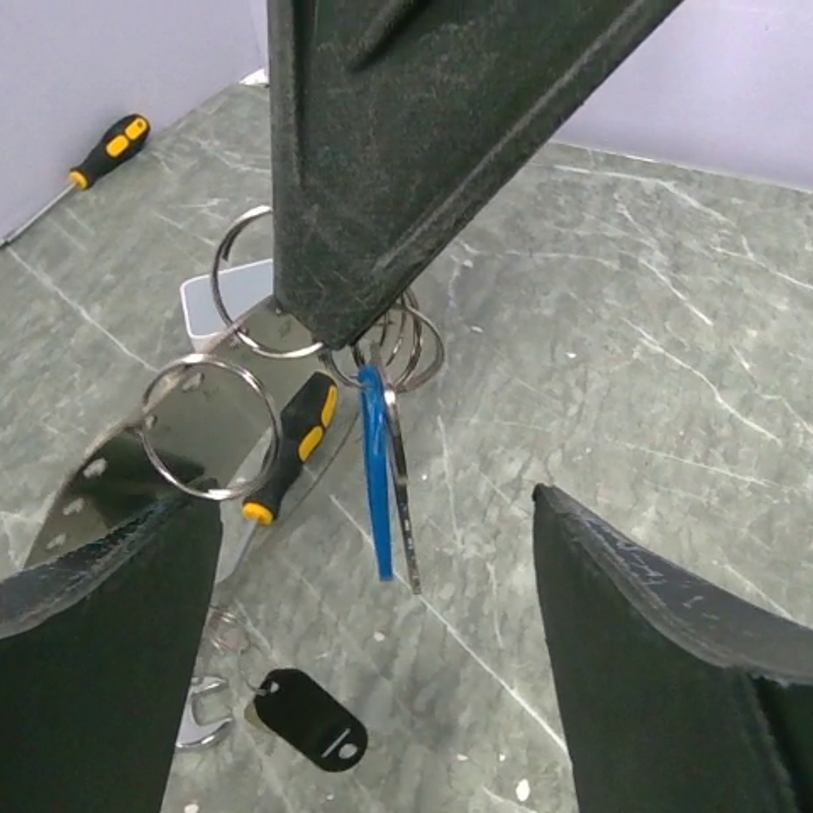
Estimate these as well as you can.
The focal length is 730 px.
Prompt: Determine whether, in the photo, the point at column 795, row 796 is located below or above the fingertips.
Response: Below

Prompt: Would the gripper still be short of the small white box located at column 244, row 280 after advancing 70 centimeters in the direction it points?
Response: No

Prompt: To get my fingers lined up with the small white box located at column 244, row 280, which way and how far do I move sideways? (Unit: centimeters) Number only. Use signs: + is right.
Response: -11.1

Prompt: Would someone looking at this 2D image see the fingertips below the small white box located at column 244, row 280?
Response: Yes

